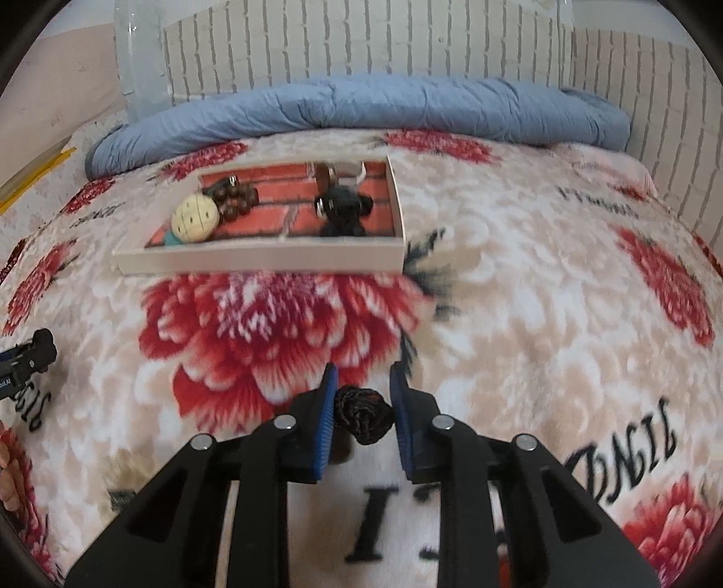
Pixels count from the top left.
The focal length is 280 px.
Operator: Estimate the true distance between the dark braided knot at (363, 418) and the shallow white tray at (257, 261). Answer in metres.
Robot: 0.178m
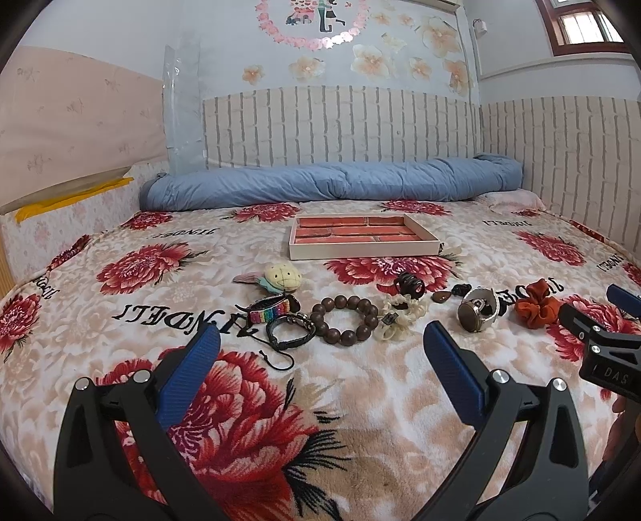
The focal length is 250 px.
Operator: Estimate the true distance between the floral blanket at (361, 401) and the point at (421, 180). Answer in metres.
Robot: 1.043m
